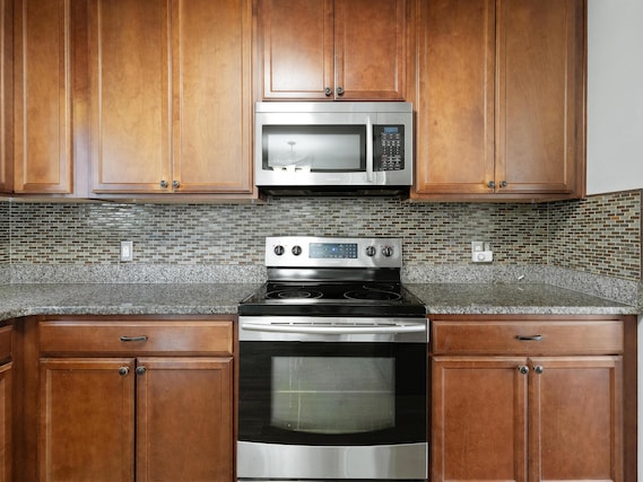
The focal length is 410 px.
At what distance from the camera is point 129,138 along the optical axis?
189 cm

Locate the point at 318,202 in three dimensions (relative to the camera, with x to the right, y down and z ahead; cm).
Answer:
(-2, -21, 221)

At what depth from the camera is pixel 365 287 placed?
6.86 feet

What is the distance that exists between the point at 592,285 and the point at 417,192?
884 millimetres

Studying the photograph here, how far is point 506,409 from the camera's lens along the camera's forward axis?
1572 millimetres

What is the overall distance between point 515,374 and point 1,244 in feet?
8.29

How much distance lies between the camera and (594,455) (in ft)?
5.10

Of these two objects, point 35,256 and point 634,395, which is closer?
point 634,395

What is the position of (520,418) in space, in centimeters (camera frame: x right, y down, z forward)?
(77, 68, 156)

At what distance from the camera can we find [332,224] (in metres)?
2.20

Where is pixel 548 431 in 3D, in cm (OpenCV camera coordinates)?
(88, 74, 156)

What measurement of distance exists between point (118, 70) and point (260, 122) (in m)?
0.69

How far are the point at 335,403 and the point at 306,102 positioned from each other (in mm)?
1287

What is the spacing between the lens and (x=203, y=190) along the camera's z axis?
188 cm

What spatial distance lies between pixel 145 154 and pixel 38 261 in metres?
0.92

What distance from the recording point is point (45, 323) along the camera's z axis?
1.62 m

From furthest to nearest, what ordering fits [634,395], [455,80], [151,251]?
[151,251], [455,80], [634,395]

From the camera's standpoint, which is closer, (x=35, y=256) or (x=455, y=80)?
(x=455, y=80)

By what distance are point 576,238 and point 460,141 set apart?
2.46 ft

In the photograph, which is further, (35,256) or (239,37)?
(35,256)

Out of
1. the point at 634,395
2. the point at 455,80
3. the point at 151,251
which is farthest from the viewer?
the point at 151,251

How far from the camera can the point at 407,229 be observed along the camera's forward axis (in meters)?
2.20

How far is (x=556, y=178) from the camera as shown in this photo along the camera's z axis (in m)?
1.86
